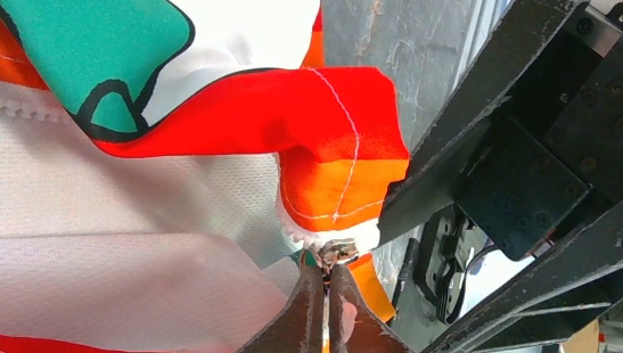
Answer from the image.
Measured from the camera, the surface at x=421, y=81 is 0.350 m away.
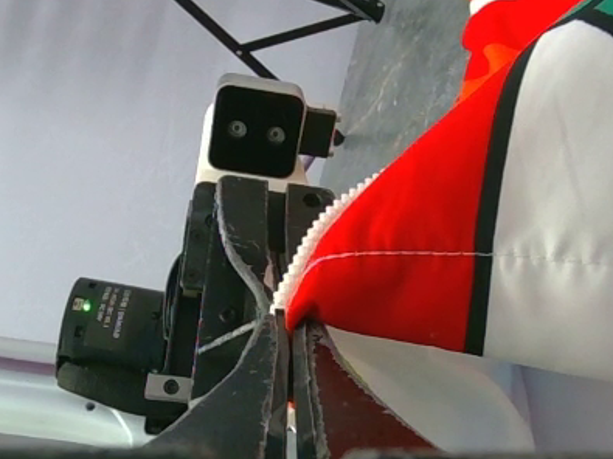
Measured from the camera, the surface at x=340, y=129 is 0.829 m away.
